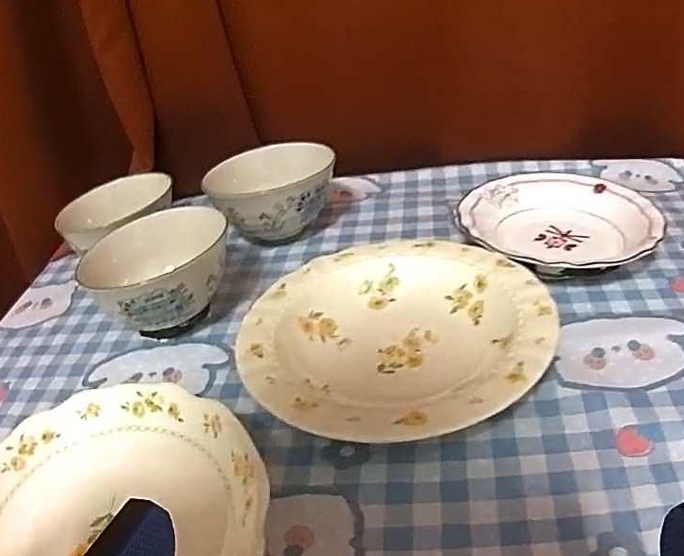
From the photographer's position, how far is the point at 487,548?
0.255m

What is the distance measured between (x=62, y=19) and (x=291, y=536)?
65.9cm

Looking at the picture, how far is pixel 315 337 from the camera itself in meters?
0.399

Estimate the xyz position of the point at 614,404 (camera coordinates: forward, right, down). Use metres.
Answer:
(0.316, 0.162, 0.074)

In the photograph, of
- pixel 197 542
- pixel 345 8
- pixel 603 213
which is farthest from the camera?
pixel 345 8

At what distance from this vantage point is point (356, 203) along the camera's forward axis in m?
0.603

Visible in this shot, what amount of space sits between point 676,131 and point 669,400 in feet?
1.350

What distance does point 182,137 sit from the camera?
634 millimetres

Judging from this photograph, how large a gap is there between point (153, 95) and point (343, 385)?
41.6cm

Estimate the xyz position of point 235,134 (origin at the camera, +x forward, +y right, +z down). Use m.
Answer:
(0.635, -0.121, -0.162)

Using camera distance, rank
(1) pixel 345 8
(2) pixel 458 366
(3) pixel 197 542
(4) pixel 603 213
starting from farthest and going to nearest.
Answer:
(1) pixel 345 8 > (4) pixel 603 213 > (2) pixel 458 366 > (3) pixel 197 542

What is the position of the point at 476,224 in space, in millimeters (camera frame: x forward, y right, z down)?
(476, 110, -46)

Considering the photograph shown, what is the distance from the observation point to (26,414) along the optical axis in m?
0.400

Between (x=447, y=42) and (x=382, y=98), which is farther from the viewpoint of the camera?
(x=382, y=98)

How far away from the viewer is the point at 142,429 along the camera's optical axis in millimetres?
337

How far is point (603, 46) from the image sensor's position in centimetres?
54.6

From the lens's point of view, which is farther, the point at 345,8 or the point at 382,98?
the point at 382,98

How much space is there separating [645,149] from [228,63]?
0.476 meters

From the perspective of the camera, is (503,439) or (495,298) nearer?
(503,439)

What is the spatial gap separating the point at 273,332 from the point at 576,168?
0.402 meters

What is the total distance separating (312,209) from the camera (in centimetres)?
52.2

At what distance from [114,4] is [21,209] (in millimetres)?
281

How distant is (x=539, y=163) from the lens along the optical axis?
2.003ft
